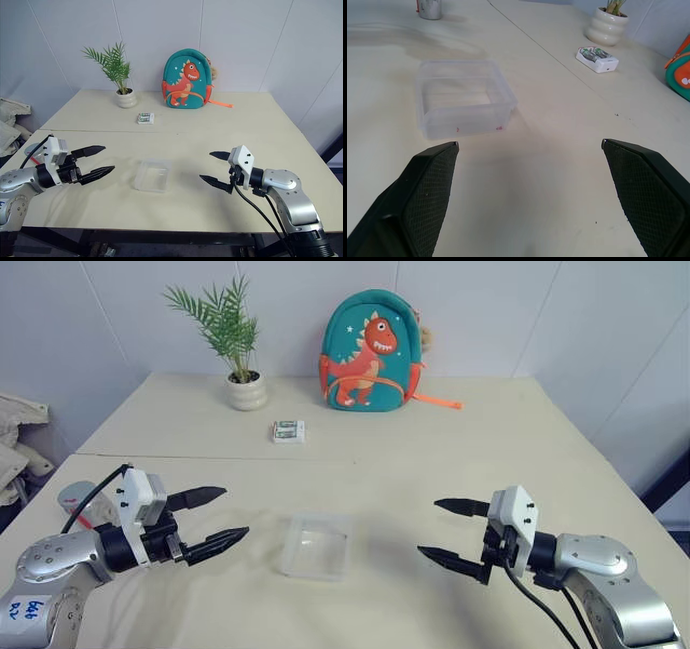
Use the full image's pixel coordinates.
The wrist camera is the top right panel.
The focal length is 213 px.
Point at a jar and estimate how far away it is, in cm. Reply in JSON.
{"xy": [430, 8], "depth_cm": 48.3}
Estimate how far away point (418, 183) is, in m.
0.06
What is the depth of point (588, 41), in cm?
62.8
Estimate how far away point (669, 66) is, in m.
0.47
